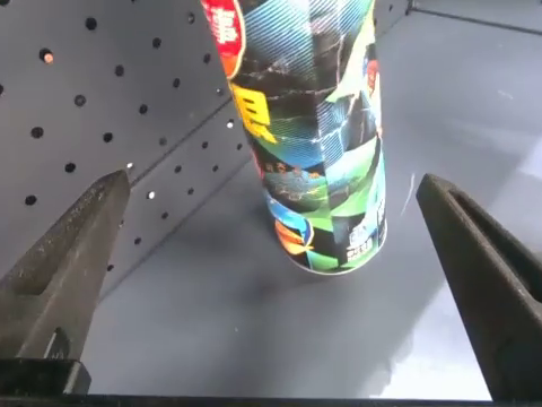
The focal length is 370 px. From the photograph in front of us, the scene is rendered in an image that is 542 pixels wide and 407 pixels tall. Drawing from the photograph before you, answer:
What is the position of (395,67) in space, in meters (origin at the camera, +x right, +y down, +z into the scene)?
(0.109, -0.119, 0.334)

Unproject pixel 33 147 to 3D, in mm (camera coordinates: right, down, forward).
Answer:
(-109, -26, 161)

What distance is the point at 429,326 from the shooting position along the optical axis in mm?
187

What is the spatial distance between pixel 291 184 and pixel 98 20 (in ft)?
0.37

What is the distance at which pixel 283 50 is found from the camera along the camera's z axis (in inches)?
4.29

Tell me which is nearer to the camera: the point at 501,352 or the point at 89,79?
the point at 501,352

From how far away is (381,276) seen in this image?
0.21 metres

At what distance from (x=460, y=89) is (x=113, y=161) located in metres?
0.26

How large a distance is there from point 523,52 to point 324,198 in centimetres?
26.6

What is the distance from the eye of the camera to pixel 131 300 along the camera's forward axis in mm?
222

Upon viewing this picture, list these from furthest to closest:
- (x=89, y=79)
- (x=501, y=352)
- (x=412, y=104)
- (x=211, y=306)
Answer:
(x=412, y=104)
(x=211, y=306)
(x=89, y=79)
(x=501, y=352)

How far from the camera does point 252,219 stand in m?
0.25

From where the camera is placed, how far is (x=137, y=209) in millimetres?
223

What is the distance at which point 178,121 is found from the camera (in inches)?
8.54

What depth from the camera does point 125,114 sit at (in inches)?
7.44

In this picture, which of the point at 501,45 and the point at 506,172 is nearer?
the point at 506,172

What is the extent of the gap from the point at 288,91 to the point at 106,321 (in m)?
0.18

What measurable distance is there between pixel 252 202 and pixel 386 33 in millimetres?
223

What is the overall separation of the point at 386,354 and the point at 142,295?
0.465ft

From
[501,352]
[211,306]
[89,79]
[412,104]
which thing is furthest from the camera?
[412,104]

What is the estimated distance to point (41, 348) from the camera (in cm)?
6.9

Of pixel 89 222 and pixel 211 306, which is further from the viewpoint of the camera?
pixel 211 306

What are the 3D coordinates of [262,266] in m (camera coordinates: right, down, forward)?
(-0.005, 0.038, 0.224)
